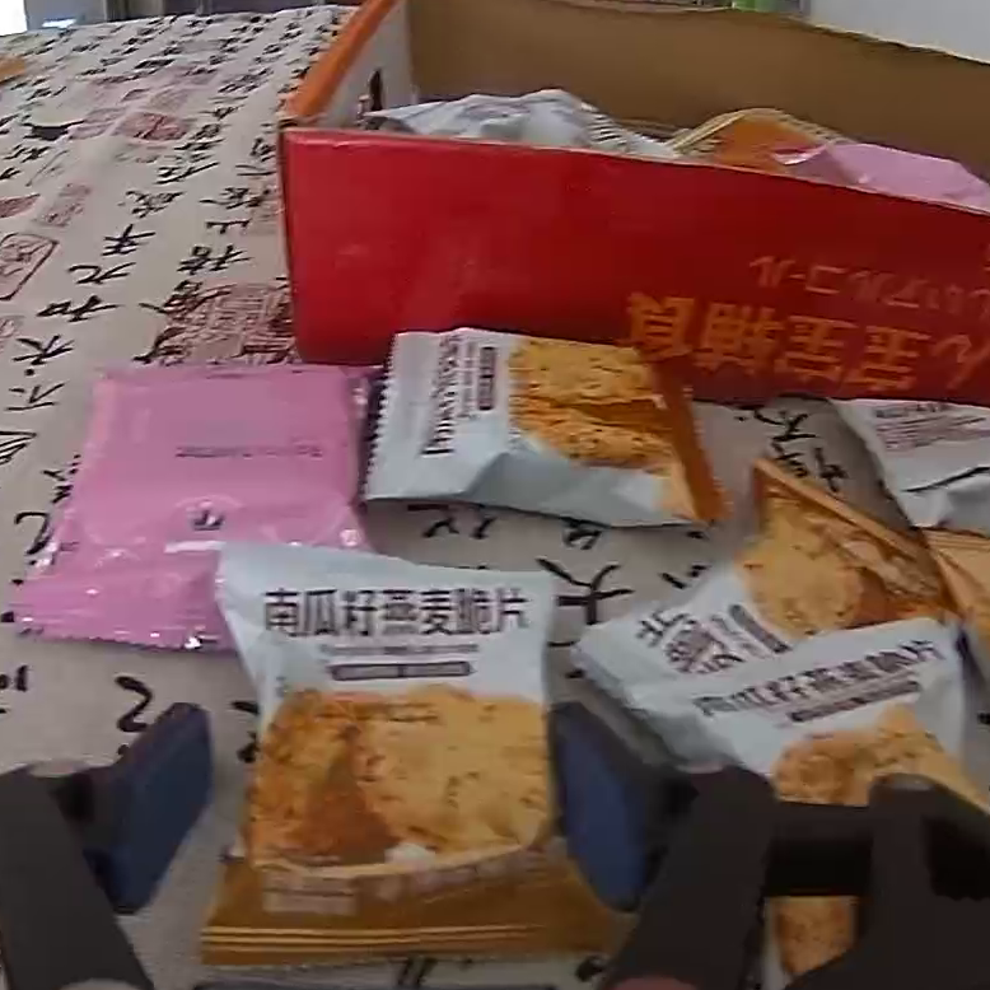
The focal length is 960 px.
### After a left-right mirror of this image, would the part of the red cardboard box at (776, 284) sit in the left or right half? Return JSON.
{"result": "left"}

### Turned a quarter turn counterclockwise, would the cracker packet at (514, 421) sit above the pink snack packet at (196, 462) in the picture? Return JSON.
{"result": "yes"}

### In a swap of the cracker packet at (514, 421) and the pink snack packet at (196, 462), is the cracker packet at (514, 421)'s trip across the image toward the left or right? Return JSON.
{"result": "left"}

